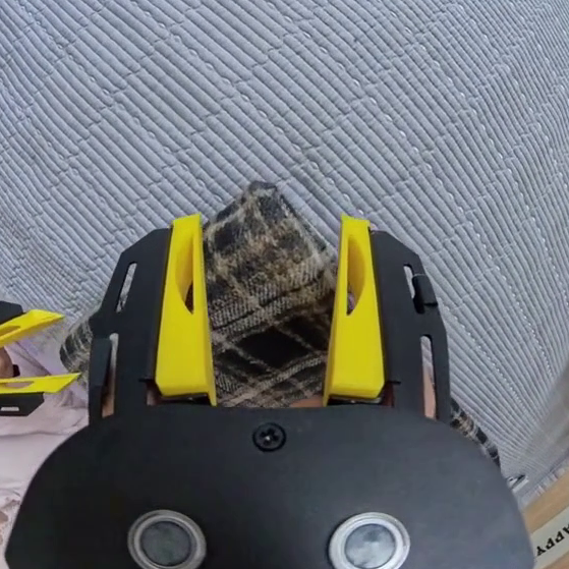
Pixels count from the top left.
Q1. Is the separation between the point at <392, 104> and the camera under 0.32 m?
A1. yep

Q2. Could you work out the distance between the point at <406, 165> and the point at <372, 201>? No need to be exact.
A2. 0.03 m

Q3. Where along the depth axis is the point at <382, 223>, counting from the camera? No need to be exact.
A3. 0.18 m

